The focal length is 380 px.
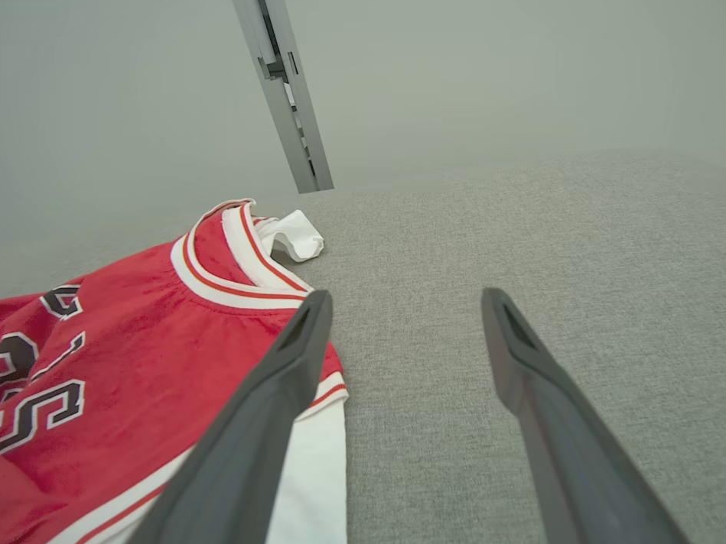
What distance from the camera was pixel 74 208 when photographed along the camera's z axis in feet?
2.839

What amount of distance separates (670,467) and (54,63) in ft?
3.230

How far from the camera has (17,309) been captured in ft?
0.891

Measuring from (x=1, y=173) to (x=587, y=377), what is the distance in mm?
1129

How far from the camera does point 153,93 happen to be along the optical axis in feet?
2.319

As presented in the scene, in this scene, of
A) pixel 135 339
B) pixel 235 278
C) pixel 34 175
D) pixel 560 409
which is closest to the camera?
pixel 560 409

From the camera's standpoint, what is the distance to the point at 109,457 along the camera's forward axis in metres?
0.207

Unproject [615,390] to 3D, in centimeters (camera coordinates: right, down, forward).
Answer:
(12.6, 5.9, 17.8)

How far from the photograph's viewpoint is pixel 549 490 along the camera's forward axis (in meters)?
0.063

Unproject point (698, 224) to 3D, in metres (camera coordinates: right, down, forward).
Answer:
(0.260, -0.037, 0.268)

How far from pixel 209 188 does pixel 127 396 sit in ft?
2.157

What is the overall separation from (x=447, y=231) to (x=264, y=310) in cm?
16.4

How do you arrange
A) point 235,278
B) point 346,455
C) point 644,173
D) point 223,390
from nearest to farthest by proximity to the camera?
point 346,455
point 223,390
point 235,278
point 644,173

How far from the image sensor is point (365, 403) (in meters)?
0.203

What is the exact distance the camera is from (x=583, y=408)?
6.8 cm

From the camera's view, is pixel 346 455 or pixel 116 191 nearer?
pixel 346 455

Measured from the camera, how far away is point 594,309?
0.219 m

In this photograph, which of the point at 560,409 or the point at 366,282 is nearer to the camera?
the point at 560,409

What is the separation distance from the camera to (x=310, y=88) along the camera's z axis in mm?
675

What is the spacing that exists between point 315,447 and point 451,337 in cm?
9.8

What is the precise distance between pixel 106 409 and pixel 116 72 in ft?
2.300

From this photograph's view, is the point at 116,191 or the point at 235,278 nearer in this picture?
the point at 235,278

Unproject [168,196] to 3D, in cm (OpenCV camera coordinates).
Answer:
(-41.1, -16.1, 82.9)
